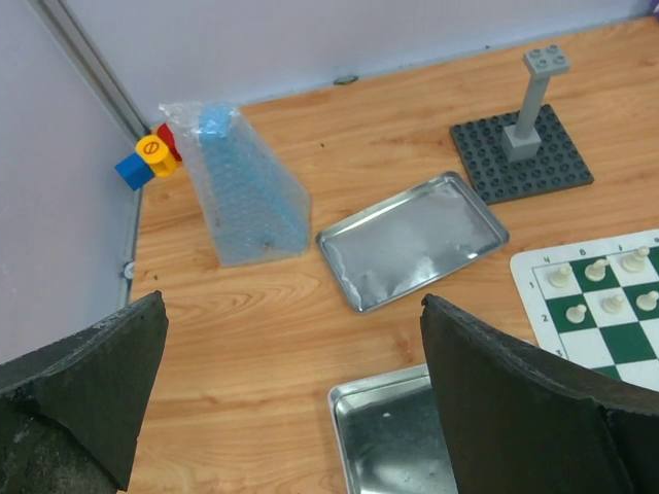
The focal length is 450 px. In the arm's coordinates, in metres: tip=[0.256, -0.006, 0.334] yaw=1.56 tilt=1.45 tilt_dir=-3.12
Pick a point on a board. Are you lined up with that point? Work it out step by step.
Board: pixel (657, 349)
Going straight down, the gripper lands at: (372, 446)
Offset right in the image ≈ 0.269 m
Offset up in the image ≈ 0.077 m
Image right, in the arm's axes = (cos(yaw), sin(yaw)) = (cos(1.56), sin(1.56)) = (0.011, 1.000)
Image up, in the arm's axes = (-sin(yaw), cos(yaw)) = (-1.000, 0.011)
Move = offset right · image right + offset up · image up = 0.269 · (0.011, 1.000) + 0.077 · (-1.000, 0.011) = (-0.074, 0.270) m
Target = tip + move = (0.256, -0.006) + (-0.074, 0.270) = (0.182, 0.264) m
Length of the move = √((-0.074)² + 0.270²) = 0.280 m
Lined up (within 0.02 m)? 0.280 ≥ 0.02, so no
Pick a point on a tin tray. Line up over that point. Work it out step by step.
Tin tray: pixel (412, 239)
Going straight down, the gripper lands at: (372, 446)
Offset right in the image ≈ 0.064 m
Offset up in the image ≈ 0.223 m
Image right, in the arm's axes = (cos(yaw), sin(yaw)) = (cos(1.56), sin(1.56)) = (0.011, 1.000)
Image up, in the arm's axes = (-sin(yaw), cos(yaw)) = (-1.000, 0.011)
Move = offset right · image right + offset up · image up = 0.064 · (0.011, 1.000) + 0.223 · (-1.000, 0.011) = (-0.222, 0.066) m
Target = tip + move = (0.256, -0.006) + (-0.222, 0.066) = (0.034, 0.060) m
Length of the move = √((-0.222)² + 0.066²) = 0.232 m
Lined up before moving (within 0.02 m)? 0.232 ≥ 0.02, so no
